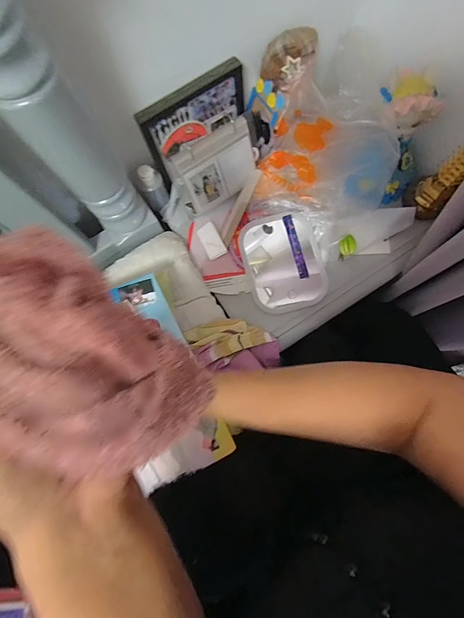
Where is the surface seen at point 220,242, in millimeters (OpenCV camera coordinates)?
(-22, -123, 610)

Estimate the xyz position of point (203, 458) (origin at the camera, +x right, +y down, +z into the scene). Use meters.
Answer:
(-0.034, 0.178, 0.391)

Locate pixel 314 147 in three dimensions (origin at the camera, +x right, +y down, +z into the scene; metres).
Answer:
(0.145, -0.284, 0.579)

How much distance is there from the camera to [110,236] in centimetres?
57.1

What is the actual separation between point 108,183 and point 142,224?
132mm

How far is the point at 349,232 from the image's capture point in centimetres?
60.3

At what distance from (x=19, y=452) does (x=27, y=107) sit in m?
0.335

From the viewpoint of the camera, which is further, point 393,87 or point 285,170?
point 285,170

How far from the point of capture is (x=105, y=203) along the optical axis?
501mm

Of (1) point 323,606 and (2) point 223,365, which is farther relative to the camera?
(2) point 223,365

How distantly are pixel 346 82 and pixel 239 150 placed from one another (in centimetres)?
20.4

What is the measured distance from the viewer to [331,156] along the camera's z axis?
1.884ft

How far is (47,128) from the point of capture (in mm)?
346

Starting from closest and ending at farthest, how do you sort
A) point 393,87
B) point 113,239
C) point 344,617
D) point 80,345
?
point 80,345 → point 344,617 → point 393,87 → point 113,239

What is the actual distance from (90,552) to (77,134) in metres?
0.392

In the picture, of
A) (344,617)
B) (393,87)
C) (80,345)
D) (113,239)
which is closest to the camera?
(80,345)

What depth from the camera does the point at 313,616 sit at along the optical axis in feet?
1.201

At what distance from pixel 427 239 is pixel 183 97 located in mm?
444

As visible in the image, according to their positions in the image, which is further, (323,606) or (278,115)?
(278,115)

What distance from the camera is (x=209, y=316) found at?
0.582 meters

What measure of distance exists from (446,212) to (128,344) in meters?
0.515

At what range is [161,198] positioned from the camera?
61.1cm

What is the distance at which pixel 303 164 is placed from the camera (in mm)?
620
